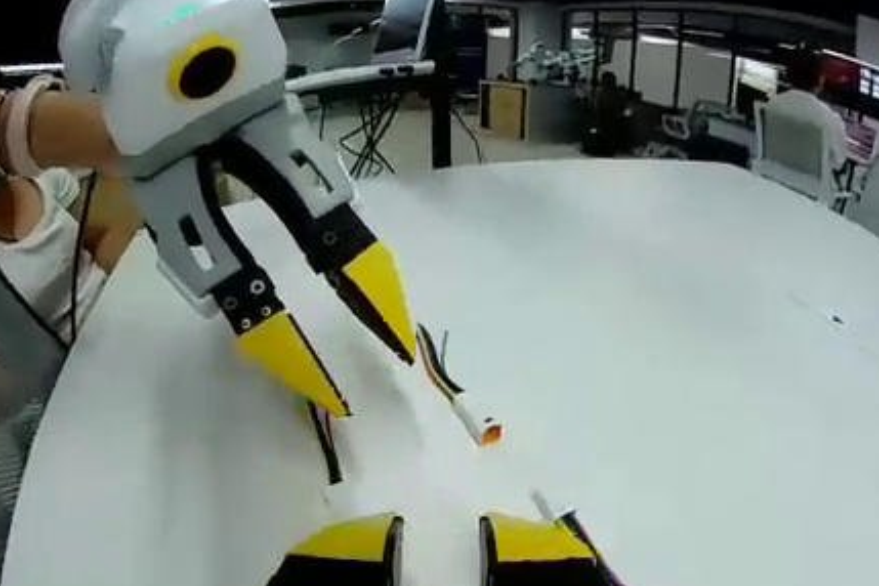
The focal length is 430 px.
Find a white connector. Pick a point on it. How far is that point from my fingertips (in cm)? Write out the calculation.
Where the fingertips would meet: pixel (466, 501), depth ≈ 12.8 cm
White connector: pixel (486, 429), depth ≈ 18.1 cm
Forward = object depth - fingertip depth = 18.1 - 12.8 = 5.3 cm
Right of the fingertips ≈ 1.3 cm
Down from the fingertips ≈ -1.1 cm
Distance = √(forward² + right² + down²) = √(5.3² + 1.3² + (-1.1)²) = 5.6 cm
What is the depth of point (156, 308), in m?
0.291
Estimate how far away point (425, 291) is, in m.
0.297
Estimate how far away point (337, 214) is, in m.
0.169
